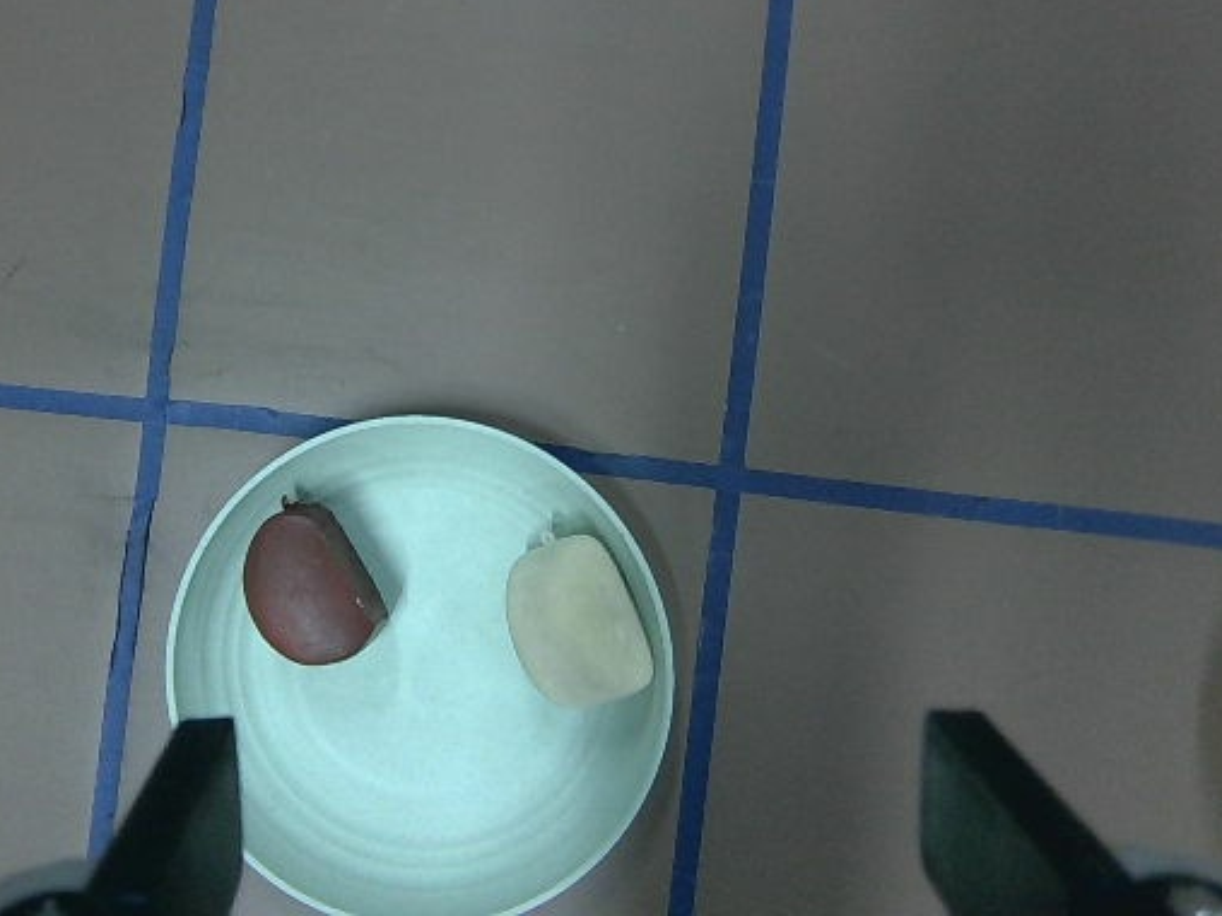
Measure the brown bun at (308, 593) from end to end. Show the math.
True size: about 6.1 cm
Endpoints: (265, 522), (348, 657)
Size in the image = sqrt((348 - 265)^2 + (657 - 522)^2) = 158 px
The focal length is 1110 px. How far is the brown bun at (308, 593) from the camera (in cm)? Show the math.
Distance = focal length * true size / size in the image = 1110 * 6.1 / 158 = 42.9 cm
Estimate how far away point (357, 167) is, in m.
0.479
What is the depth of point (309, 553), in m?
0.433
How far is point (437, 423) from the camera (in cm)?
44.4
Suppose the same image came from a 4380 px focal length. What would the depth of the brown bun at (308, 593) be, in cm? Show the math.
Distance = focal length * true size / size in the image = 4380 * 6.1 / 158 = 169.1 cm
